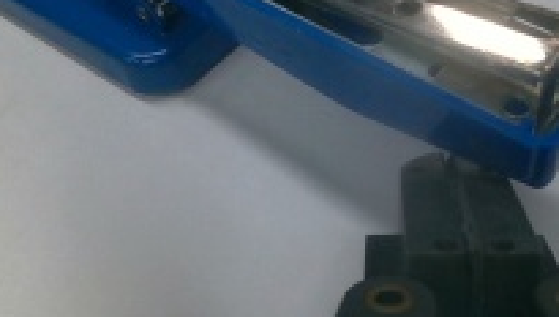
Prompt: Tell me how far into the scene the spot at pixel (x=524, y=118) sits, measured from the camera. A rough figure will do.
Response: 8 centimetres

Prompt: Tell me how far into the scene the spot at pixel (x=85, y=4) sits, measured from the camera. A rough figure will do.
Response: 15 centimetres

Prompt: Tell me how far into the scene the spot at pixel (x=167, y=91) sits, measured from the camera. A rough figure will do.
Response: 14 centimetres

Prompt: Tell me how far into the scene the spot at pixel (x=265, y=97) sits, measured from the camera. A rough figure will do.
Response: 14 centimetres

Prompt: Tell me how far into the scene the spot at pixel (x=462, y=53) sits, measured from the camera. A rough figure will do.
Response: 9 centimetres

Prompt: Tell me how far into the scene the spot at pixel (x=429, y=15) sits, measured from the camera. A rough figure will do.
Response: 9 centimetres

